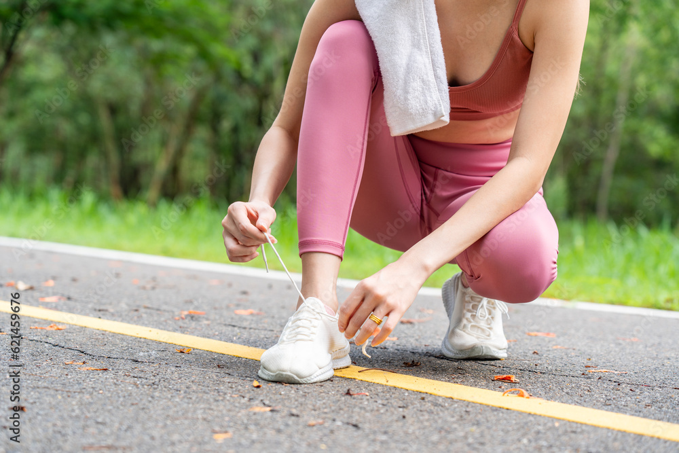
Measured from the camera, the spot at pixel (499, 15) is 152.1cm away.
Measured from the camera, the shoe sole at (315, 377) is 142.6cm away.
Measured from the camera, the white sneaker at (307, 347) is 142.6cm away.
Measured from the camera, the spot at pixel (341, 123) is 150.8cm away.
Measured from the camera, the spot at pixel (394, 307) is 132.9cm away.
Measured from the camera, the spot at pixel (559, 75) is 145.4cm away.
